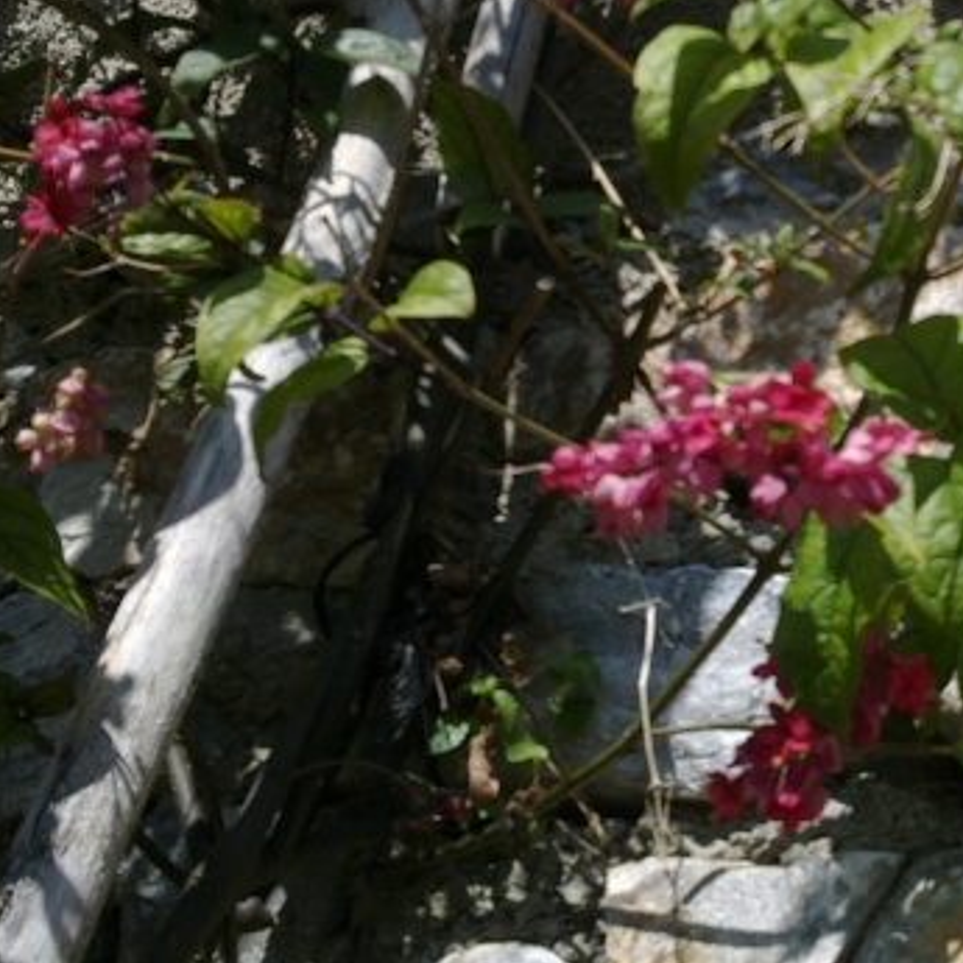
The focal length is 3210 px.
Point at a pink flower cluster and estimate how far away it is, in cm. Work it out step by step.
Location: (735, 450)
Opposite edges: (542, 470), (925, 439)
Size in the image = sqrt((925 - 542)^2 + (470 - 439)^2) = 384 px
Actual size ≈ 13.2 cm
Distance from the camera = focal length * actual size / size in the image = 3210 * 13.2 / 384 = 110.3 cm
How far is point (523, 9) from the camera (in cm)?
144.1
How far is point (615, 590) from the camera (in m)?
1.393
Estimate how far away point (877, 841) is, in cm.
128.9
